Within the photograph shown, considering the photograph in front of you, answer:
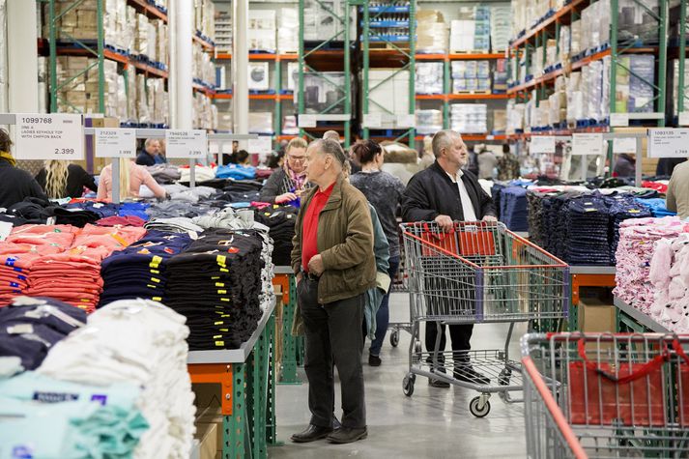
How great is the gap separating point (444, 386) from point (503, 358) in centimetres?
58

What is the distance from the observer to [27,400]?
193cm

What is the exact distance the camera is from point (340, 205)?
5332 mm

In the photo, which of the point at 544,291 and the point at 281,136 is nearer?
the point at 544,291

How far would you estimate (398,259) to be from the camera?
775cm

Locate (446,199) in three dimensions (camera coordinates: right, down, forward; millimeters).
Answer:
(753, -220, 6859)

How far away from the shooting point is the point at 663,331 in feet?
15.0

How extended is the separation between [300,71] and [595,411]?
1188cm

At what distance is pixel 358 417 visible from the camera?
5.68 metres

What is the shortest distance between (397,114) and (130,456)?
12.9m

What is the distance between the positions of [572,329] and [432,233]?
4.01 ft

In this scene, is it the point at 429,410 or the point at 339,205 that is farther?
the point at 429,410

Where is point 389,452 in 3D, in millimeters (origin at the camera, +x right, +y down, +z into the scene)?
(270, 1328, 5551)

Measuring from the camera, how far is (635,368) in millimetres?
2934

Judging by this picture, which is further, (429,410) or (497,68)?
(497,68)

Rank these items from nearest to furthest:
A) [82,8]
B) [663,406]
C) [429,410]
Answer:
[663,406] < [429,410] < [82,8]

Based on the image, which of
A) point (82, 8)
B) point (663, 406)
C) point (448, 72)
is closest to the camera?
point (663, 406)

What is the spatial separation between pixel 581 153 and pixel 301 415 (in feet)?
14.6

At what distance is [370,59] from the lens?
51.3ft

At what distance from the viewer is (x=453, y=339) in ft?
22.7

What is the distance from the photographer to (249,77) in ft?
74.4

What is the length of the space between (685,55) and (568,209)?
21.3 feet

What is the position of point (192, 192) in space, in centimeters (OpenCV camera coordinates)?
(-138, -33, 848)
